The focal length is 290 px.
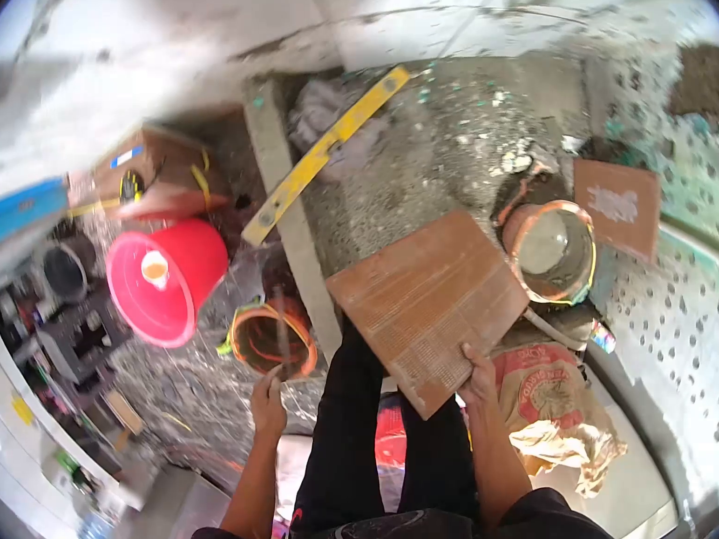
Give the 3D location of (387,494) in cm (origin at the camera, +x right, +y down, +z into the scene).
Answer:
(10.8, 85.6, 84.1)

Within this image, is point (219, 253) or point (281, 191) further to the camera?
point (219, 253)

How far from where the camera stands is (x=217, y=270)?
34.75 inches

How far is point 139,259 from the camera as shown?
712 millimetres

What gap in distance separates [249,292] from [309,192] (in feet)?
1.557

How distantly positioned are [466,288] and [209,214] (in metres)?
0.855

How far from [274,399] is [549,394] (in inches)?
26.55

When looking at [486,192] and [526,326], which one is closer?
[486,192]

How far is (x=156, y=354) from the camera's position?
118.0 centimetres

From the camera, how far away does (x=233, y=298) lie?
102.5cm

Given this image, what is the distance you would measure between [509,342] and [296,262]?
745 mm

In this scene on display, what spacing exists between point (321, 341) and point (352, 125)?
60.1cm

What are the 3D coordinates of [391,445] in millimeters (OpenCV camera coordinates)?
(141, 775, 1093)

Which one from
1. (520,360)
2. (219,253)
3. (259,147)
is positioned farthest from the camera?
(219,253)

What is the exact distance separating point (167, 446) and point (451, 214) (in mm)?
2562

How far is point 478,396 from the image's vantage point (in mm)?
398

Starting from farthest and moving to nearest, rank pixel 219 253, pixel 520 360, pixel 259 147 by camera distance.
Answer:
pixel 219 253 > pixel 520 360 > pixel 259 147

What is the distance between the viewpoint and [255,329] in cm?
98.6

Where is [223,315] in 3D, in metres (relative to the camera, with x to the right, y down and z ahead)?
(-0.560, 0.191, 1.077)

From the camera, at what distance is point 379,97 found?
62.2 centimetres

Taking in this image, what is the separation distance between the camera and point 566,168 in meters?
0.693

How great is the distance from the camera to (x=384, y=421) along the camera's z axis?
1.070 metres
